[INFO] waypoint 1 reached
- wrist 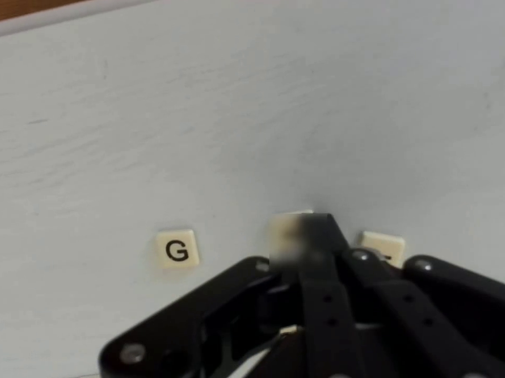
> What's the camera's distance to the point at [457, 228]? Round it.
0.17 m
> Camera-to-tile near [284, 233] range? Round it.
0.18 m
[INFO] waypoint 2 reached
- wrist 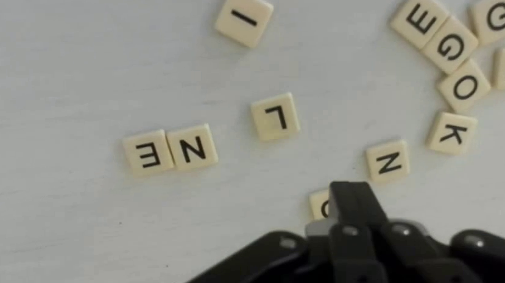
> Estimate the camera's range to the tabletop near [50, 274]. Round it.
0.22 m
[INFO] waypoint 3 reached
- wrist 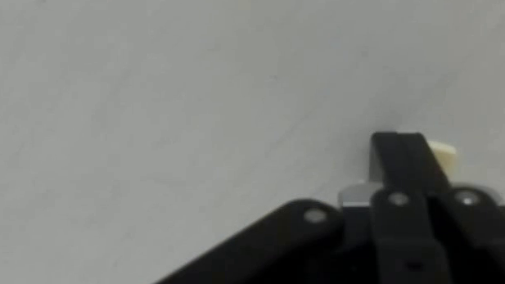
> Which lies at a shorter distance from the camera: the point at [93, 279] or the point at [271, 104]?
the point at [271, 104]
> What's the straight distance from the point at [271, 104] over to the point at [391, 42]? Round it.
0.04 m
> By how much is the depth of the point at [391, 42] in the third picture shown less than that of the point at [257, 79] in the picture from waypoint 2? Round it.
0.03 m
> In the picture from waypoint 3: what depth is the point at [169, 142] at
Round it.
0.18 m
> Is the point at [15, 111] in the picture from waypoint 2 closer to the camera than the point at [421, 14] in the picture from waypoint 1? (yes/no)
no
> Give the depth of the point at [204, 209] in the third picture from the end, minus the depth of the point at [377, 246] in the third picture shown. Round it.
0.07 m
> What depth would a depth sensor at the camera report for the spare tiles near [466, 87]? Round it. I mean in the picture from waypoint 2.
0.20 m
